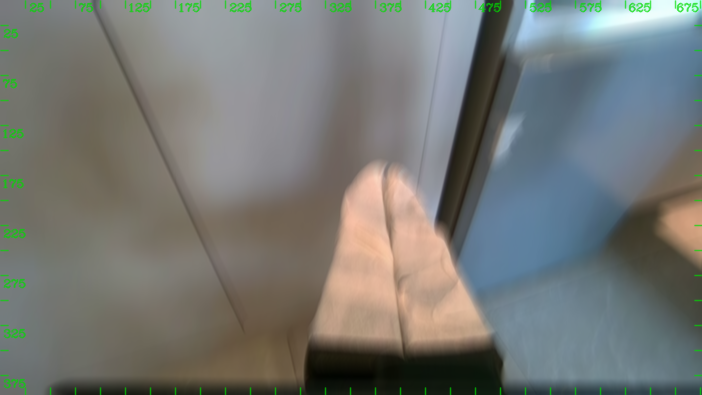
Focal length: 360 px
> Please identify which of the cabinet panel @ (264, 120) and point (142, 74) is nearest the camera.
point (142, 74)
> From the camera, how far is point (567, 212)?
93.0 centimetres
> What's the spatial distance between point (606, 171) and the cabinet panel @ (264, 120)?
81.3 centimetres
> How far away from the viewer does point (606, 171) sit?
85.1 centimetres
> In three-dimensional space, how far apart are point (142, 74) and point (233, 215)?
28.0 centimetres
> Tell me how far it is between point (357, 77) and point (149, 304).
60.7 centimetres
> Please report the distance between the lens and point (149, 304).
72.6 centimetres
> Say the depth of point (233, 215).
64.7 centimetres
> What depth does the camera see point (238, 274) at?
76.8 centimetres
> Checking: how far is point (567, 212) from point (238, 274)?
83.8 centimetres
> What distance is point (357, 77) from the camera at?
55.1 centimetres
